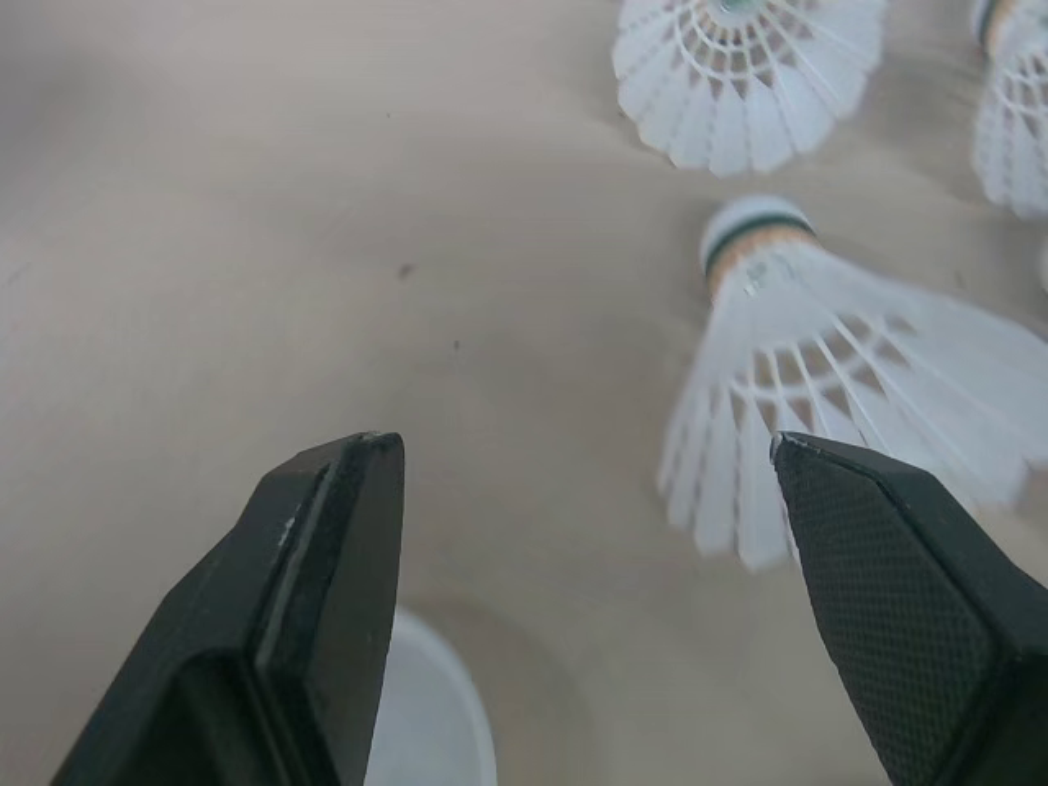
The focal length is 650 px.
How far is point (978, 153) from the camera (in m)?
0.156
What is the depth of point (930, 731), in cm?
6.4
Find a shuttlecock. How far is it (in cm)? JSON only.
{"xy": [732, 85], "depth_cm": 16.4}
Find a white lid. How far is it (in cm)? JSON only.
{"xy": [762, 208], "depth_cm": 14.2}
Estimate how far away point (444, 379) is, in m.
0.143
